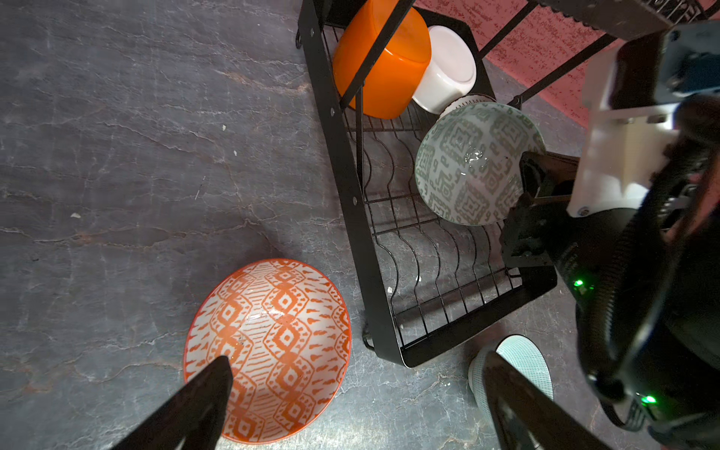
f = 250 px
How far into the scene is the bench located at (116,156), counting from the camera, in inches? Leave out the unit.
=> 9.1
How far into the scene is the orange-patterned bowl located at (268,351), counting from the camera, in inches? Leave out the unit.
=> 8.8
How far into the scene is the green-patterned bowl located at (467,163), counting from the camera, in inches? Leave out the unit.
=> 11.6
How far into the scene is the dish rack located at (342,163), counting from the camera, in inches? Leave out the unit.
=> 10.6
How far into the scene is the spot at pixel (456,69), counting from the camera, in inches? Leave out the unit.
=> 14.0
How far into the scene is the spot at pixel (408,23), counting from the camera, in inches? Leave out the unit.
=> 11.3
